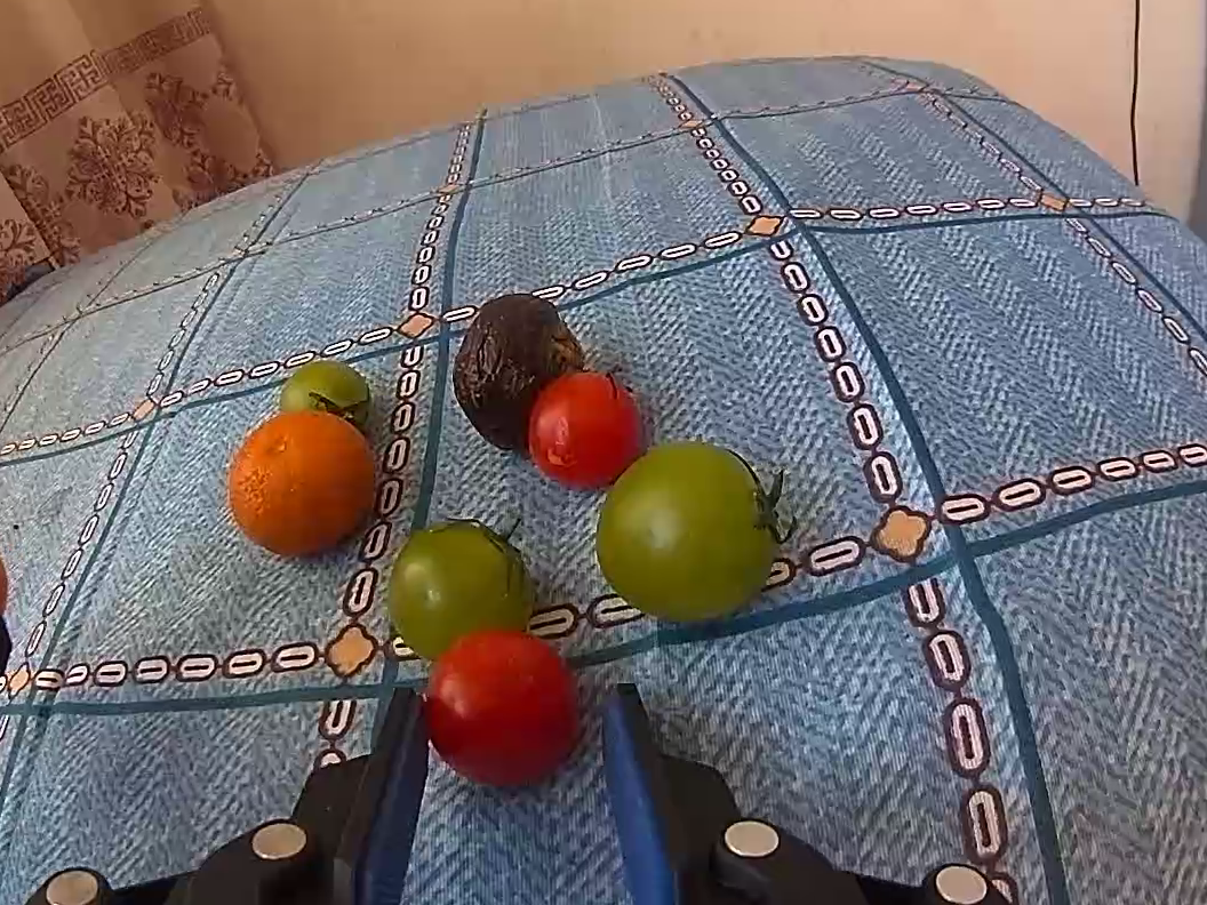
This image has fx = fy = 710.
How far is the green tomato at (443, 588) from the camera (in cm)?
14.5
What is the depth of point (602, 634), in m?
0.15
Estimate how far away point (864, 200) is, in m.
0.21
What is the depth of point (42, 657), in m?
0.19
